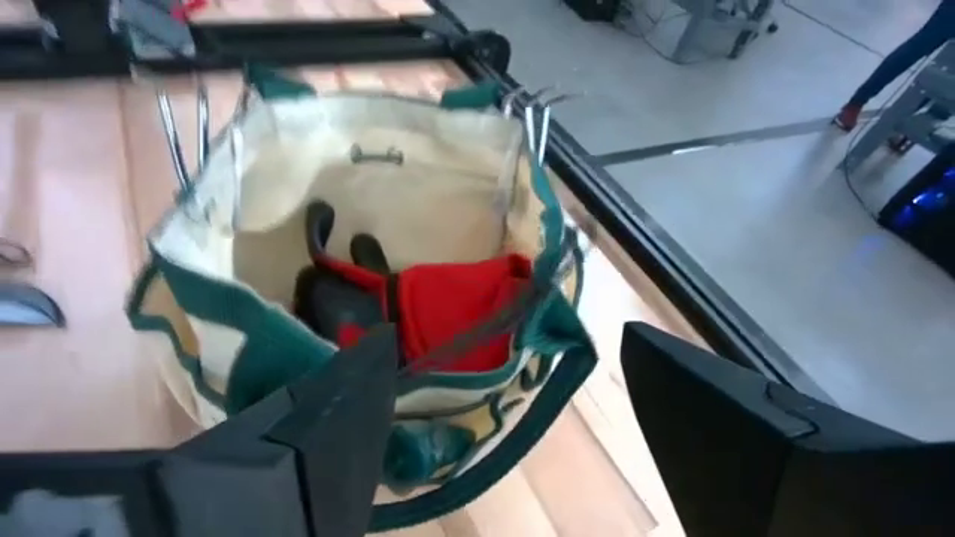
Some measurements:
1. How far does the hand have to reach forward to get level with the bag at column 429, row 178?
17.3 cm more.
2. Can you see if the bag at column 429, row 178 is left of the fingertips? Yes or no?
Yes.
